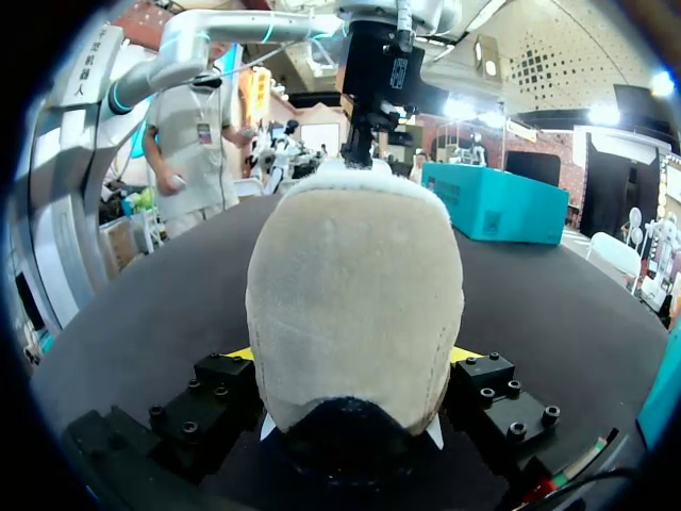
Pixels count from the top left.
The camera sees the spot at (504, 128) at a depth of 4.105 m.
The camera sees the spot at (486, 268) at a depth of 0.277 m.
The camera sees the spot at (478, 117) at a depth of 4.321 m.
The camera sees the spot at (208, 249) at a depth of 0.328 m.
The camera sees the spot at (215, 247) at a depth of 0.335 m.
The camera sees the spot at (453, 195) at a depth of 0.454 m.
